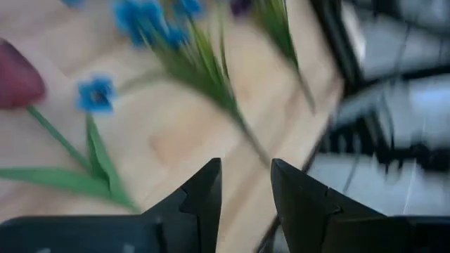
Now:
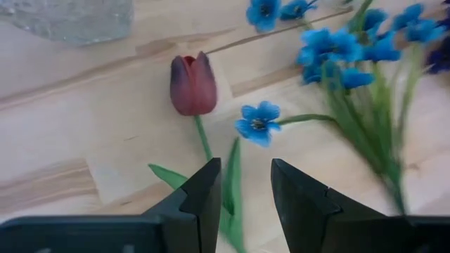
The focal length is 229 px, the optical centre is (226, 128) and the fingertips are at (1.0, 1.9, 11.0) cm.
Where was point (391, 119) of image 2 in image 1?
[216, 60]
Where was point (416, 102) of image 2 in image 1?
[229, 42]
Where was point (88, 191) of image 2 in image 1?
out of view
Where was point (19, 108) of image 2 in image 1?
out of view
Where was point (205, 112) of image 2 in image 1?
[36, 99]
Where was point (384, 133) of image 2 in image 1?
[214, 73]
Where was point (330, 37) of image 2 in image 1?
[136, 4]
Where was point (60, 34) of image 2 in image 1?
out of view
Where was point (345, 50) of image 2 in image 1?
[150, 11]
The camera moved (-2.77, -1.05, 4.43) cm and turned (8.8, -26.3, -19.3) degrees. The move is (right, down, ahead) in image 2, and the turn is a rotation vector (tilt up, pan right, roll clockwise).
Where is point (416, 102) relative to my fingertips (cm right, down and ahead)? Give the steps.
Same point in image 1: (229, 42)
Lens distortion: small
Without the rotation = (229, 42) rotated by (-8.8, 26.3, 19.3) degrees = (365, 96)
Parallax in x = 365 - 416 = -51 px
Pixels from centre = 365 - 226 = 139 px
Depth = (focal length * move right - pixels from centre * move ahead) / parallax = (229 * (-2.77) - 139 * 4.43) / (-51) = (-634.33 - 615.77) / (-51) = -1250.1 / (-51) = 24.5 cm
Right of the camera: about 20.6 cm
Down from the camera: about -2.8 cm
From the fingertips = (right, down, depth) - fingertips = (20.6, -2.8, 24.5) - (1.0, 1.9, 11.0) = (19.6, -4.7, 13.5) cm
Between the fingers? no
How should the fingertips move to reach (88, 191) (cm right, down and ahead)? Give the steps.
Same point in image 1: out of view, so can't triangulate
Depth by eye: about 17.1 cm
Right of the camera: about -10.5 cm
Down from the camera: about 4.8 cm
From the fingertips = (right, down, depth) - fingertips = (-10.5, 4.8, 17.1) - (1.0, 1.9, 11.0) = (-11.5, 2.9, 6.1) cm
Between the fingers? no
